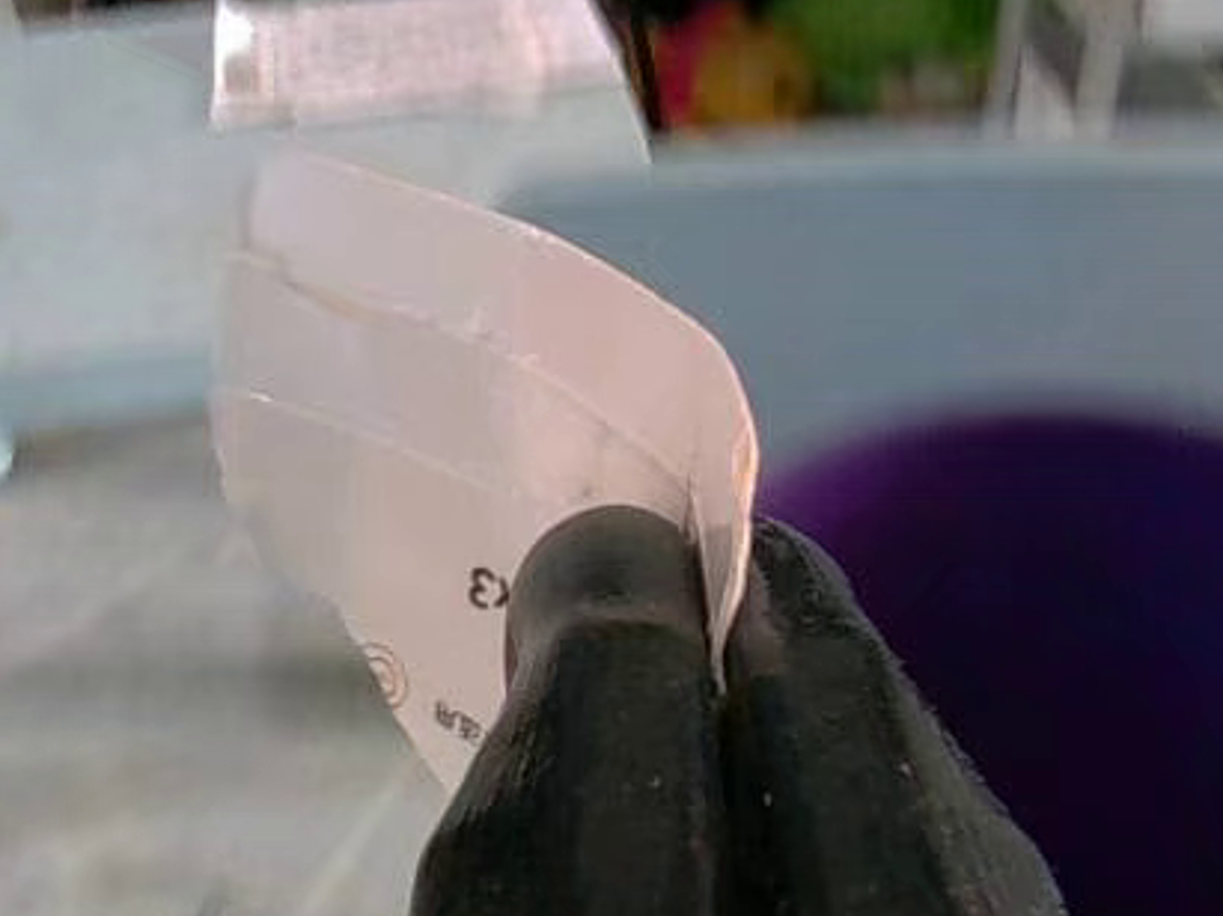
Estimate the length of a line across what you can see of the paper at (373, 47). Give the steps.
Actual span ≈ 32.0 cm
Edges: (217, 60), (605, 30)
Span in pixels = sqrt((605 - 217)^2 + (60 - 30)^2) = 389 px
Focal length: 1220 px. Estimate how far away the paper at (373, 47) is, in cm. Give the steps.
Depth = focal length * actual span / span in pixels = 1220 * 32.0 / 389 = 100.4 cm
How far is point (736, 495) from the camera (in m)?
0.084
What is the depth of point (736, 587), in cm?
7.8
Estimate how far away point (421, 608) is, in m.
0.137
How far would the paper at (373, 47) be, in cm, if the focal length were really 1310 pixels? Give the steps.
Depth = focal length * actual span / span in pixels = 1310 * 32.0 / 389 = 107.8 cm
